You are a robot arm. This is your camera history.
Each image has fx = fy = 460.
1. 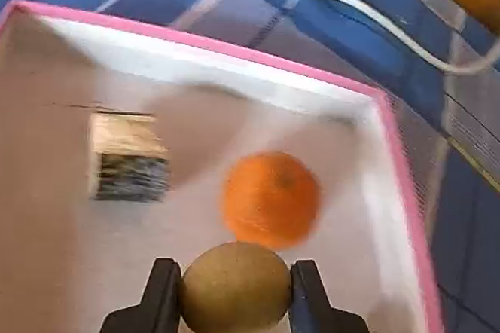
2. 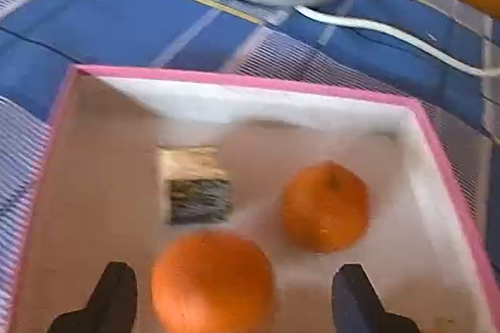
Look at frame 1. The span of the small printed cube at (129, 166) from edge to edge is 2.6 centimetres.
